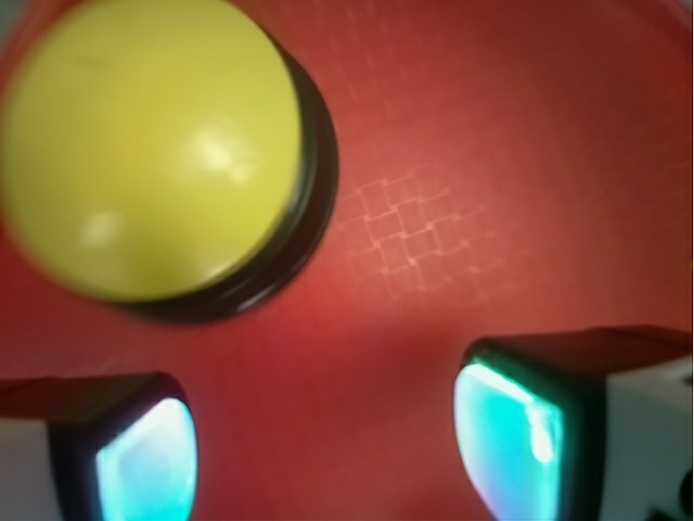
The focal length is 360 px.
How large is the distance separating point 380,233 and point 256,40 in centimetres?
5.9

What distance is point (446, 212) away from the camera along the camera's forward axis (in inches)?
4.22

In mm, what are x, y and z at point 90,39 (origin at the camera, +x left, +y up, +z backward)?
(53, 50, -72)

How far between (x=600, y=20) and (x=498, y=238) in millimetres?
89

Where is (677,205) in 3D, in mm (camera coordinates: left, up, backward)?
(-117, 20, -108)

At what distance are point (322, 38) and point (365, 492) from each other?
0.456 ft

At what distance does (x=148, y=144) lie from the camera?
0.071m

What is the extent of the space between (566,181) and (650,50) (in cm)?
6.4

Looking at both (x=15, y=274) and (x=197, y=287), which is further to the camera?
(x=15, y=274)

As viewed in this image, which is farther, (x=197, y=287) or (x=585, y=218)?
(x=585, y=218)

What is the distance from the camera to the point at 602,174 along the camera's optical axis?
108mm

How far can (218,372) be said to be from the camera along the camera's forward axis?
0.105 metres

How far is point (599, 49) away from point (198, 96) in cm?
13.0

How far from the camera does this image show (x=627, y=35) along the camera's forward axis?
0.110 metres

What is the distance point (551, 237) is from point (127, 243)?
115 millimetres

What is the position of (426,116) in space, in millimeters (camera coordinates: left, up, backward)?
(-30, 46, -108)

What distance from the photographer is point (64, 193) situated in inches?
2.81

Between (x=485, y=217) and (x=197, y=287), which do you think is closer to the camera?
(x=197, y=287)

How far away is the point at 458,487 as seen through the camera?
104 mm

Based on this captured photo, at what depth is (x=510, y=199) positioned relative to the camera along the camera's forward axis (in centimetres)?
10.8

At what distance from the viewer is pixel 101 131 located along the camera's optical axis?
7.1cm
